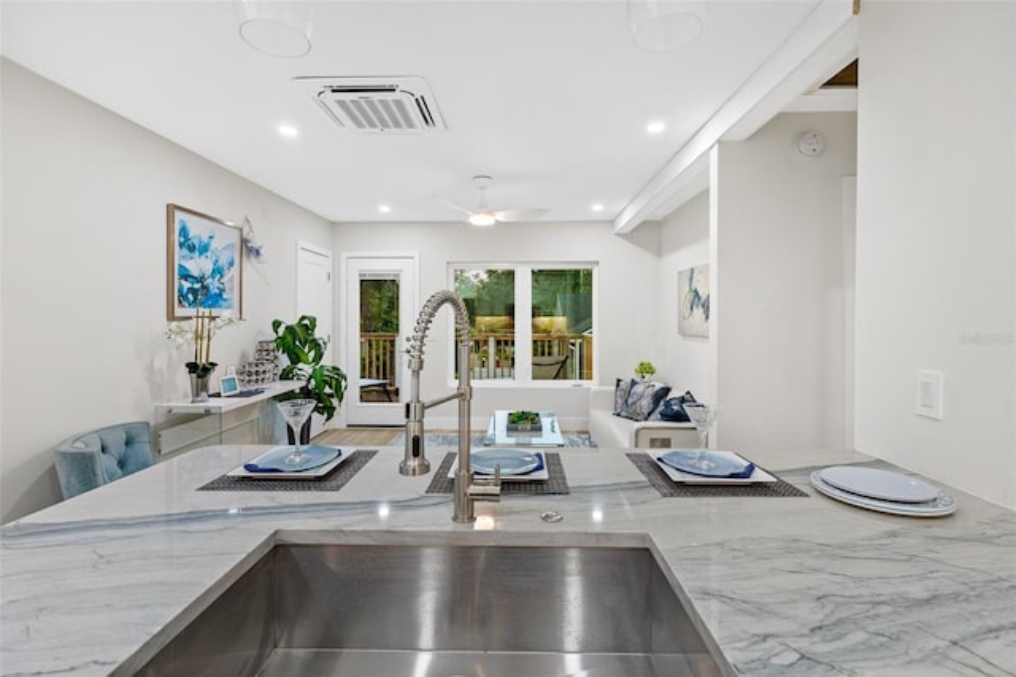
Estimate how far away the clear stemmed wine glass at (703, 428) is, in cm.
137.1
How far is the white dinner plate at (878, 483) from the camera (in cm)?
110.5
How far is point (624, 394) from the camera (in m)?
4.812
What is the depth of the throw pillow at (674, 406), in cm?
363.7
